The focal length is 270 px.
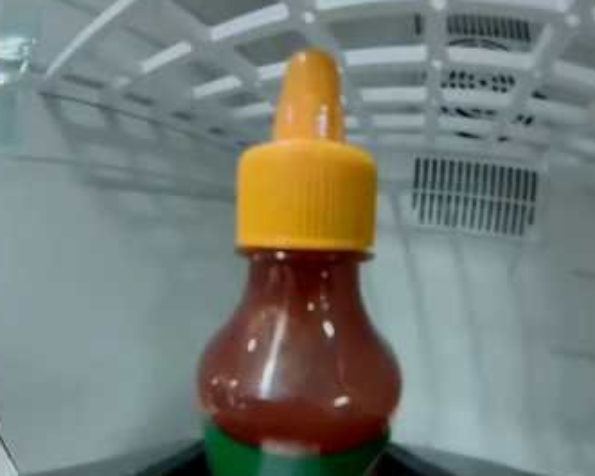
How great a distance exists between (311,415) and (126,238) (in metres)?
0.130

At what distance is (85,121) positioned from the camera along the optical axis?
0.358 feet

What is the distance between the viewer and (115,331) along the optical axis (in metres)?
0.119

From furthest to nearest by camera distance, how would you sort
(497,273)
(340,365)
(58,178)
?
1. (497,273)
2. (58,178)
3. (340,365)

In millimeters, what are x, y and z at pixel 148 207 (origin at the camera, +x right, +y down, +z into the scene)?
(-82, -20, 143)

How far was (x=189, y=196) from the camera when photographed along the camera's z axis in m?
0.170

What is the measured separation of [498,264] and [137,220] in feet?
0.752

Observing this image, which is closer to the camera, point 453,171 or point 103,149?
point 103,149

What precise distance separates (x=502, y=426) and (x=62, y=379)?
0.293 m

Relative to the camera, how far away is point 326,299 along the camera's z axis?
0.187 feet

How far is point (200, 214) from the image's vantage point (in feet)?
0.585

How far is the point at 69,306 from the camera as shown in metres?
0.100

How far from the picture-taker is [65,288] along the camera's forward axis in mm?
99

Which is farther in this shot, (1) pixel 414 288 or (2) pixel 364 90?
(1) pixel 414 288

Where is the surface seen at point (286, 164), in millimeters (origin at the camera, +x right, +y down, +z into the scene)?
(-2, -16, 60)

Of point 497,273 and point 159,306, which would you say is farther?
point 497,273

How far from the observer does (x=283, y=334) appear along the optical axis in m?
0.054

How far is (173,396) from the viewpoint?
0.473 ft

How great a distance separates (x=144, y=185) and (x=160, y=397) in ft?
0.415

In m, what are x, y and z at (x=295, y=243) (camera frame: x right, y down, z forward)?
(0.000, 0.001, 0.061)

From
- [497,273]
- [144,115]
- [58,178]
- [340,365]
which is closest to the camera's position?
[340,365]

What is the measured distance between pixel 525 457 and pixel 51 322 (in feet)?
1.077

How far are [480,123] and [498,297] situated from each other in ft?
0.386
